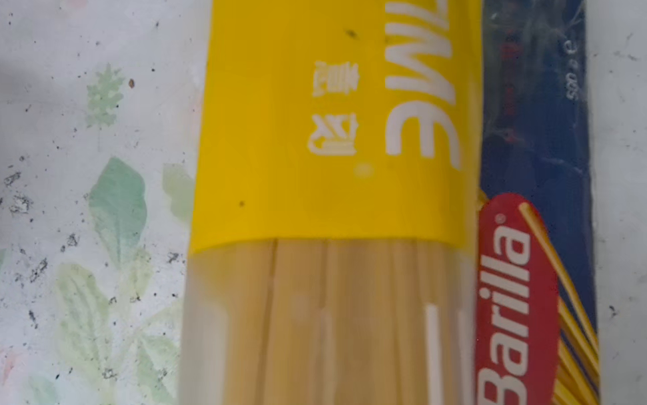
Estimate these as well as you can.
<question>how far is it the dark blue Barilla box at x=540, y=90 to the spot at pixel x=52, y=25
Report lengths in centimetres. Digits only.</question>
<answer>26.0</answer>
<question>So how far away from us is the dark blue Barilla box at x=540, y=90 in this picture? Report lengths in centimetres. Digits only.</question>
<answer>17.0</answer>
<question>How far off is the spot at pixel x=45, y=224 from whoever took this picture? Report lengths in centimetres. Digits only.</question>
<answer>22.9</answer>
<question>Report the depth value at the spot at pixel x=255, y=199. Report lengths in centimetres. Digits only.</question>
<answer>8.2</answer>
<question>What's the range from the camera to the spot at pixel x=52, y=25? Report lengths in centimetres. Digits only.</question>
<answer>27.0</answer>
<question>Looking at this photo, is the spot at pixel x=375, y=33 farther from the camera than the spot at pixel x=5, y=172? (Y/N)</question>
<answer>N</answer>
